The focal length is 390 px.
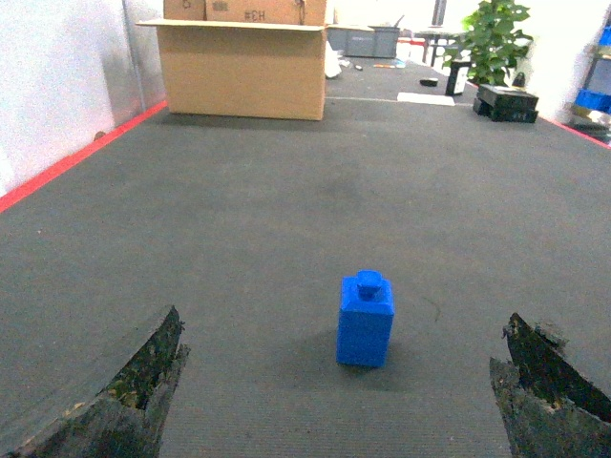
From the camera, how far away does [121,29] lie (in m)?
1.024

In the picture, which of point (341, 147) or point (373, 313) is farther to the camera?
point (341, 147)

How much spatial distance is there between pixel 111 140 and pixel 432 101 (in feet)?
3.666

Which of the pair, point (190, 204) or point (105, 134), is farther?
point (105, 134)

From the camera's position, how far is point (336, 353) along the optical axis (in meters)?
0.362

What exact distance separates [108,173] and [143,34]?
0.646 meters

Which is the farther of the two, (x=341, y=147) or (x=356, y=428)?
(x=341, y=147)

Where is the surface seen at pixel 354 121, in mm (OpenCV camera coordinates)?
(119, -352, 1151)

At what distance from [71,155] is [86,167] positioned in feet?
0.341

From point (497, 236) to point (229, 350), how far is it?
0.436m

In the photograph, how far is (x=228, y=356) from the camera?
0.368 metres

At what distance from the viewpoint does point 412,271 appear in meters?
0.499

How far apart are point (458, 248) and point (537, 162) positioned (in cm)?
51.6

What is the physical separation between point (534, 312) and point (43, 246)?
0.627 metres

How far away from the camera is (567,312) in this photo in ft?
1.446

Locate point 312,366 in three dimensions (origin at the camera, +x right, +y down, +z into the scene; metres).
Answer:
(-0.002, 0.120, 0.361)

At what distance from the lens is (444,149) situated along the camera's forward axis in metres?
0.963

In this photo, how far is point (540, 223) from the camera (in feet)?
2.074

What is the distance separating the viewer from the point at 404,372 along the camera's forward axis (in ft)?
1.178

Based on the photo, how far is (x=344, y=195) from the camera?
70.1 centimetres

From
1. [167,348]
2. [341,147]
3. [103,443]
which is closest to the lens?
[103,443]

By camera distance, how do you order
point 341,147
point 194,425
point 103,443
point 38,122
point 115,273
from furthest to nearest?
point 341,147
point 38,122
point 115,273
point 194,425
point 103,443

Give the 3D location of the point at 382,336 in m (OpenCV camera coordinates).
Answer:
(0.060, 0.086, 0.340)
